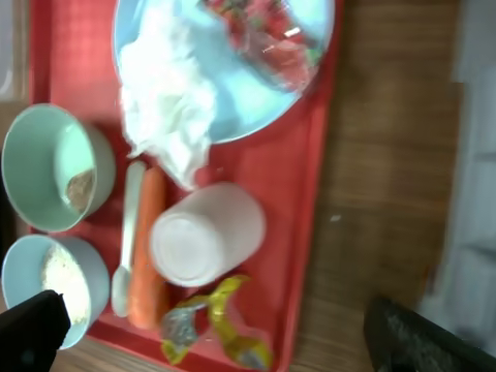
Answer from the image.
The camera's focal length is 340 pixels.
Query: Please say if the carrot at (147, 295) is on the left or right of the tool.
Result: left
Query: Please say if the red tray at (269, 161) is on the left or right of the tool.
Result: right
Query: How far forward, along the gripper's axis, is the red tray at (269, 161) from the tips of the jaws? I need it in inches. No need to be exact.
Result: about 8 in
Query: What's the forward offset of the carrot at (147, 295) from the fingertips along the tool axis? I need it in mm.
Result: about 164 mm
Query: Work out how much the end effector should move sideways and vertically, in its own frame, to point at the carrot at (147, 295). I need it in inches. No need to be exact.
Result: left 2 in, then down 6 in
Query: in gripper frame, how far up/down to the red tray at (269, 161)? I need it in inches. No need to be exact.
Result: down 1 in
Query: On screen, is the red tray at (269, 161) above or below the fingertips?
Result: above
